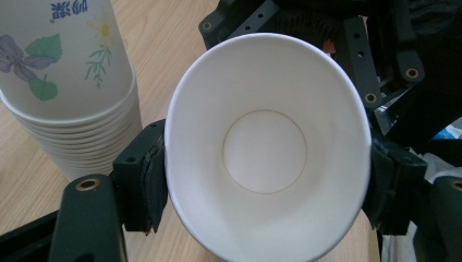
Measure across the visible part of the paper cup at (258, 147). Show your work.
Physical size: about 7.0 cm
Opposite edges: (166, 147), (369, 147)
Size in pixels = 369 - 166 = 203 px
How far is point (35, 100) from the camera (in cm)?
11.7
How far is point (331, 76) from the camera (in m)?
0.082
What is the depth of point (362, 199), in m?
0.077
